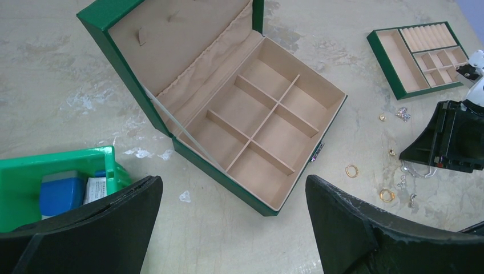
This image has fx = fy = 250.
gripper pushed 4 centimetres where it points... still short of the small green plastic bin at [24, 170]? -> yep
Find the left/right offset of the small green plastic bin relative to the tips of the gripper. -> 24.0 centimetres left
